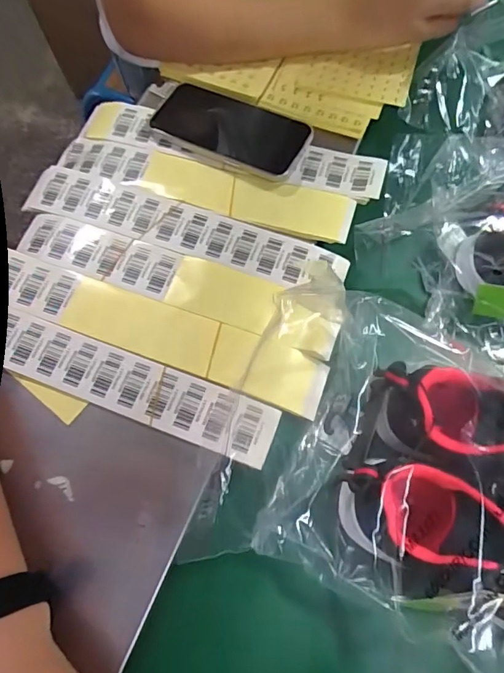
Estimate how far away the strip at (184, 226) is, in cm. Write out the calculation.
Edge pixels: (35, 185), (345, 276)
True size ≈ 31.8 cm
Size in pixels = √((345 - 35)² + (276 - 185)²) = 323 px
Focal length ≈ 450 px
Distance = focal length · true size / size in pixels = 450 · 31.8 / 323 = 44.3 cm
